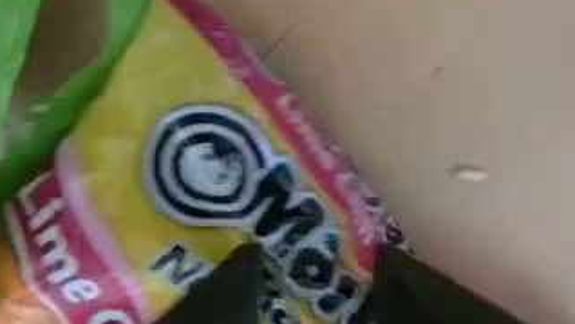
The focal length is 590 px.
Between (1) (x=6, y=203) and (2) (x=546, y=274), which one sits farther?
(2) (x=546, y=274)

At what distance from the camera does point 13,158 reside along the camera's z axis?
112 mm

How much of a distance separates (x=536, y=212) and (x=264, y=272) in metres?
0.063

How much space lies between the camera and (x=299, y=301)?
0.109 metres

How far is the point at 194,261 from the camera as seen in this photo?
0.108 m

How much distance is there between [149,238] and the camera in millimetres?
107

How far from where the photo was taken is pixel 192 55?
0.104 m

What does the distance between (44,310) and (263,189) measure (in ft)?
0.161

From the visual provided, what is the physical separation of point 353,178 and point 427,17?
1.33 inches

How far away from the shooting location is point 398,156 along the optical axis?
12.7cm

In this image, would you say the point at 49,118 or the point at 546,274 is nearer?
the point at 49,118

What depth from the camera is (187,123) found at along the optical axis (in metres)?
0.105

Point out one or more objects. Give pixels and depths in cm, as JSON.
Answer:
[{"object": "yellow-green packet", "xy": [290, 227], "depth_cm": 10.7}]

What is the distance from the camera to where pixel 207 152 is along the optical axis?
10.5 centimetres

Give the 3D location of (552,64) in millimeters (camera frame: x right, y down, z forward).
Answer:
(51, -19, 114)

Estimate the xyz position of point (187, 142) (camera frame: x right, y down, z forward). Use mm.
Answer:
(-18, -4, 105)
